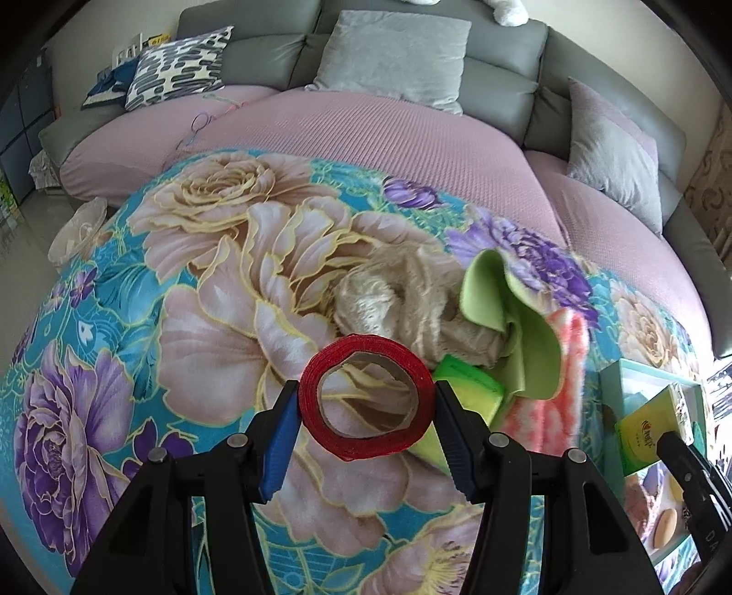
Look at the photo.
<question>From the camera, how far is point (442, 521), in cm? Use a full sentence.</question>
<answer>From the viewpoint of this photo, point (442, 521) is 13.6 centimeters away.</answer>
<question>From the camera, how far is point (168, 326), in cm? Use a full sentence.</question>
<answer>From the viewpoint of this photo, point (168, 326) is 17.4 centimeters away.</answer>
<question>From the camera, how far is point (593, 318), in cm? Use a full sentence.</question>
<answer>From the viewpoint of this photo, point (593, 318) is 24.1 centimeters away.</answer>
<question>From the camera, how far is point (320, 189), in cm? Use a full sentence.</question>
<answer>From the viewpoint of this photo, point (320, 189) is 27.9 centimeters away.</answer>
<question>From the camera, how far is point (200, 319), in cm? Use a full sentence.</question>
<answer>From the viewpoint of this photo, point (200, 319) is 18.1 centimeters away.</answer>
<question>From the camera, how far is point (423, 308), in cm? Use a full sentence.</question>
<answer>From the viewpoint of this photo, point (423, 308) is 17.5 centimeters away.</answer>
